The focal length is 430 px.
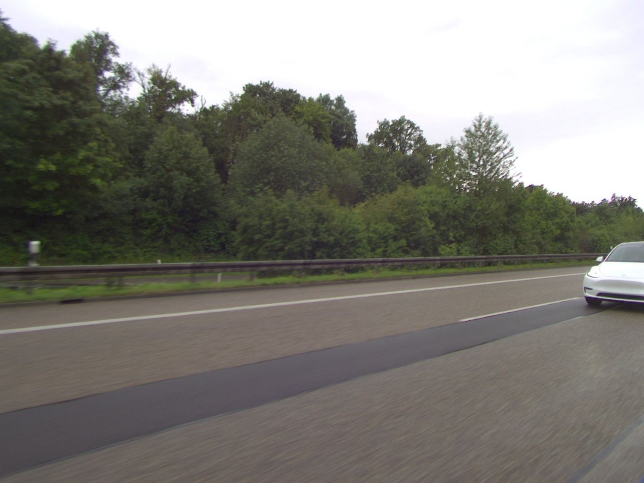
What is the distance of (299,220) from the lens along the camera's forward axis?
759 inches

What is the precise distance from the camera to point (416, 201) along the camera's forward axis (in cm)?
2535

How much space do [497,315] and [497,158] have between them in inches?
887

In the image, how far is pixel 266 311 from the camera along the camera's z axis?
9.15 meters

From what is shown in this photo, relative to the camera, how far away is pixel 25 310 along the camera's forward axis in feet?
29.5

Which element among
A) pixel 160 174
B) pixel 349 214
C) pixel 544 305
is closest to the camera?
pixel 544 305

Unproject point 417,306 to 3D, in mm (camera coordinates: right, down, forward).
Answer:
(2199, 1448, 9903)

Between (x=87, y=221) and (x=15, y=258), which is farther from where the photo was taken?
(x=87, y=221)

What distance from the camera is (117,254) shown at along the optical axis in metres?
28.4

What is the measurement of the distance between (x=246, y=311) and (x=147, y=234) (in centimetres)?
2375

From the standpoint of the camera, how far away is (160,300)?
10.7 meters

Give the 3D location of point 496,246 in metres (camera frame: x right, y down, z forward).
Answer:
(11.89, 0.30, 29.26)

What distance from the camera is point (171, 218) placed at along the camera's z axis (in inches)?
1238

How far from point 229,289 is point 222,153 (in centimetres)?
4911

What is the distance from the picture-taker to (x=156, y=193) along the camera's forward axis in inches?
1230

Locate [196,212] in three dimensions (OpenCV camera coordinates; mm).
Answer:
(-9501, -2117, 32820)

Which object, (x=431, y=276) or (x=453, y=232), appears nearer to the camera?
(x=431, y=276)

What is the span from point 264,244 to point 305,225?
2044mm

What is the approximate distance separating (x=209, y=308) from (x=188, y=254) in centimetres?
2403

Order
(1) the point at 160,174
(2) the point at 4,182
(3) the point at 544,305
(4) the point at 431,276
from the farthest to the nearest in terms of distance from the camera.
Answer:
(1) the point at 160,174 → (2) the point at 4,182 → (4) the point at 431,276 → (3) the point at 544,305

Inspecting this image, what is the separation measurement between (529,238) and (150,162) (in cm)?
2901

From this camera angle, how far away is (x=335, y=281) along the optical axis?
1541 cm

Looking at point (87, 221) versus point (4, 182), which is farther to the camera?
point (87, 221)
